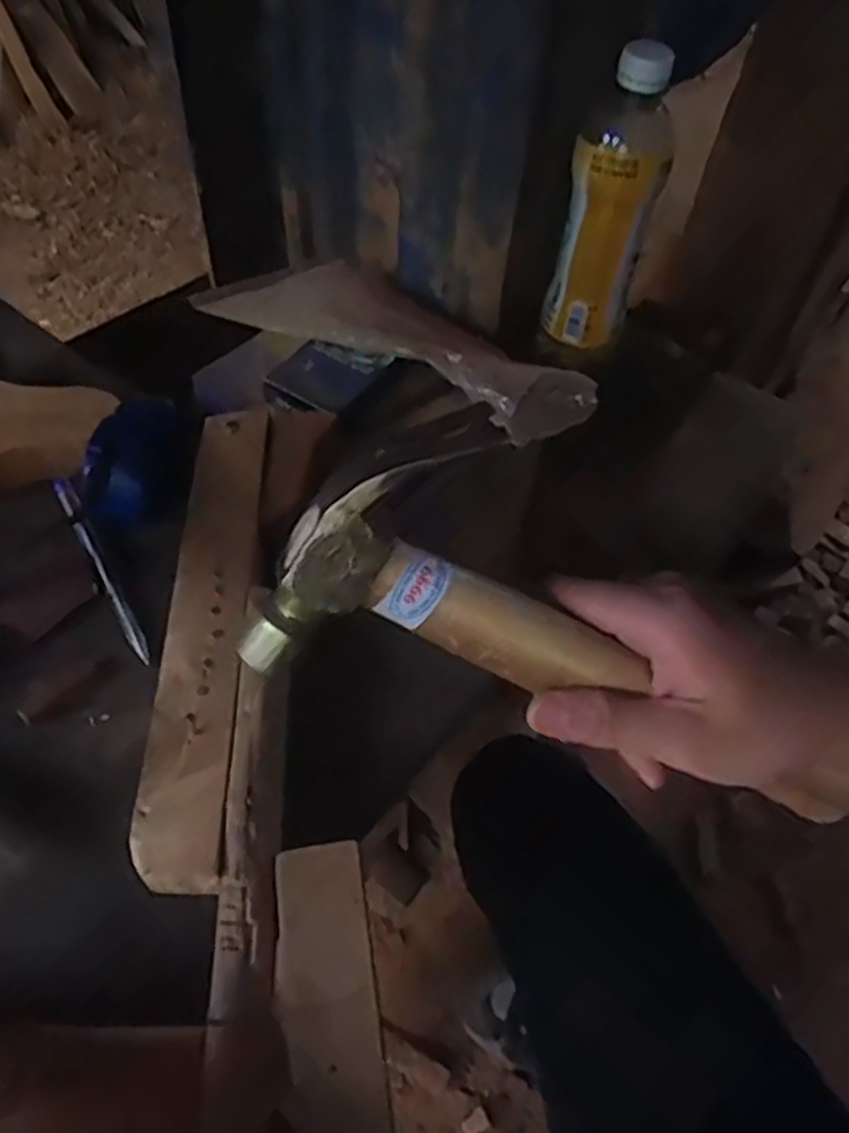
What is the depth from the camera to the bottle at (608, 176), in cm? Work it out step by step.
Edges: (659, 40), (563, 344)
Real size across the line of sight ≈ 20.8 cm
Apparent size = √((659 − 563)² + (344 − 40)²) = 319 px
Focal length ≈ 830 px
Depth = focal length × real size ÷ apparent size = 830 × 20.8 ÷ 319 = 54.1 cm
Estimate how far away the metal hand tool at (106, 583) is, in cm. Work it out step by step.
Edges: (60, 478), (147, 666)
Real size across the line of sight ≈ 11.7 cm
Apparent size = √((147 − 60)² + (666 − 478)²) = 207 px
Depth = focal length × real size ÷ apparent size = 830 × 11.7 ÷ 207 = 46.9 cm
